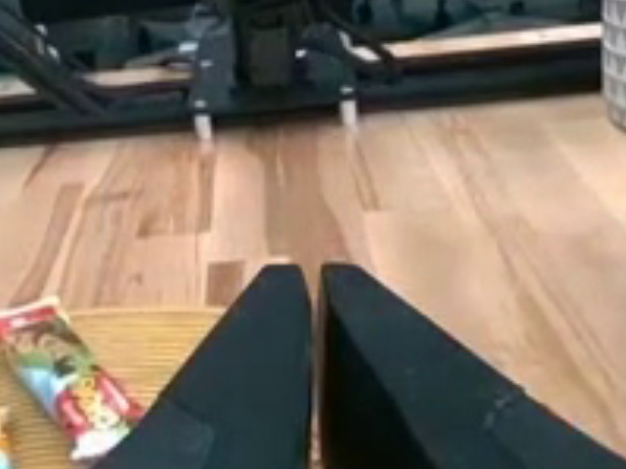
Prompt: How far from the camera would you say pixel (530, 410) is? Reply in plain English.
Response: Around 7.5 centimetres.

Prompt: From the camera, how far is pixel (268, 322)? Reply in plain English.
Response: Pixel (268, 322) sits about 9.0 centimetres away.

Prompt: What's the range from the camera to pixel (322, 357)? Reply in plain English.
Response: That's 9.1 centimetres.

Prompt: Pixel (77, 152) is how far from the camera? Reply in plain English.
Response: The camera is 75.1 centimetres from pixel (77, 152).

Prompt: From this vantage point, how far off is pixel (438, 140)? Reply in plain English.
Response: 71.5 centimetres, roughly.

